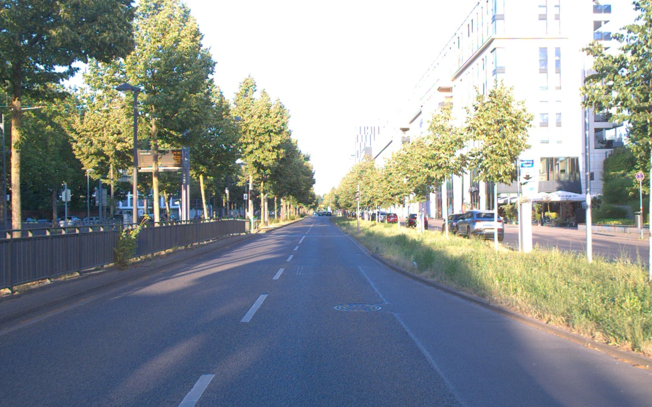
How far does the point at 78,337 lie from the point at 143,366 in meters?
1.73

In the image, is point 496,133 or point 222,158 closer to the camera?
point 496,133

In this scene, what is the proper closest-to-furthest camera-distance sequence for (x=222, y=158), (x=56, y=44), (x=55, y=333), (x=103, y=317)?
(x=55, y=333)
(x=103, y=317)
(x=56, y=44)
(x=222, y=158)

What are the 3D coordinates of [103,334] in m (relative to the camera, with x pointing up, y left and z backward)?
(-1.56, 2.79, -8.07)

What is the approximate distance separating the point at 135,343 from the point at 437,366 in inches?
138

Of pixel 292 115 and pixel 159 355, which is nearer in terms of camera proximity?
pixel 159 355

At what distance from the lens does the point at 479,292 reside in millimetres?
11528

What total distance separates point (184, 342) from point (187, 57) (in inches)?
586

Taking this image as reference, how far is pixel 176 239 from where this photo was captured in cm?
2151

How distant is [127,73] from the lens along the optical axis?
21.7 meters

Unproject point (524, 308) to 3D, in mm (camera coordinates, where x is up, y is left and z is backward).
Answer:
(-1514, -2998, -9605)

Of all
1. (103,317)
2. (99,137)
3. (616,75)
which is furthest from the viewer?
(99,137)

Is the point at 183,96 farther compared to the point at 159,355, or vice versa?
the point at 183,96

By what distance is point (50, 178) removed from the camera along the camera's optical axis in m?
68.0

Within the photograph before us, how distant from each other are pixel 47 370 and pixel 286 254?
59.2ft

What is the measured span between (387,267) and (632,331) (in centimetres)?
1136

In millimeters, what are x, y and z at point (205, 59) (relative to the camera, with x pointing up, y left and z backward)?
(4629, 4059, -21628)

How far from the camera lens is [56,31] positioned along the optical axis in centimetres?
1147

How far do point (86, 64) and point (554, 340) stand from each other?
8.62 metres

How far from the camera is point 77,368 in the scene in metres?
6.30

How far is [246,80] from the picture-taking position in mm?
50942

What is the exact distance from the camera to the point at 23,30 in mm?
10705

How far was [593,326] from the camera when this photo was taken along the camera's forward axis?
7.80 m
